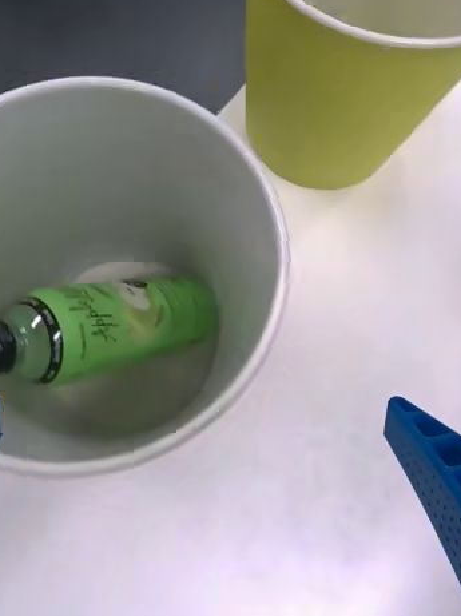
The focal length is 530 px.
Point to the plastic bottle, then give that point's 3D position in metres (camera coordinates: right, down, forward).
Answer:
(99,330), at (-0.093, 0.016, 0.369)

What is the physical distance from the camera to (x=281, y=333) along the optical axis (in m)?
0.484

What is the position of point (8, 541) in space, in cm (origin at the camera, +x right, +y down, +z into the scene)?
(-17.7, 18.6, 42.2)

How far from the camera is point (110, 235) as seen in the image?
43.8cm

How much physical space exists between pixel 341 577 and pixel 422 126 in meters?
0.439

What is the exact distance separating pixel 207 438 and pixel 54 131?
27.8 centimetres

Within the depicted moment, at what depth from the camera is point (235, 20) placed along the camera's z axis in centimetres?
148.9

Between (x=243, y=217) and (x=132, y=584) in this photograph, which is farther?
(x=132, y=584)

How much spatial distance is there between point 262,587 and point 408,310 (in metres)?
0.267

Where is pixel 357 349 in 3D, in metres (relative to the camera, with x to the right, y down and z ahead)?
(0.114, 0.036, 0.486)

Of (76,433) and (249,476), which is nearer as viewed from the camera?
(76,433)

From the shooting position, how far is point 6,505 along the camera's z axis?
42.9 cm

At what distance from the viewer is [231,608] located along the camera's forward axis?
423mm

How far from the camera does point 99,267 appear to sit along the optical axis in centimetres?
47.3

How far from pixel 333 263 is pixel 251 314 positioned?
223 millimetres

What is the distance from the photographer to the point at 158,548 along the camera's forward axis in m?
0.430

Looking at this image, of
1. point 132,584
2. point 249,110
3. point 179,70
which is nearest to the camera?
point 132,584

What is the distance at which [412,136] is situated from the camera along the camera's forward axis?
0.552 metres
